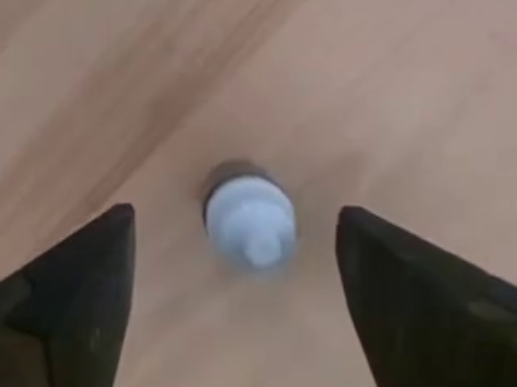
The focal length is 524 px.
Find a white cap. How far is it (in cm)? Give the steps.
Location: (246, 218)
Endpoints: (206, 222), (294, 222)
Span in the image = 294 - 206 = 88 px
Actual span ≈ 1.8 cm
Distance from the camera = focal length × actual span / span in the image = 524 × 1.8 / 88 = 10.7 cm
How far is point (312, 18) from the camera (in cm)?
12.5
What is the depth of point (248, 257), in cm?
10.1
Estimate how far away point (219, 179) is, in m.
0.13
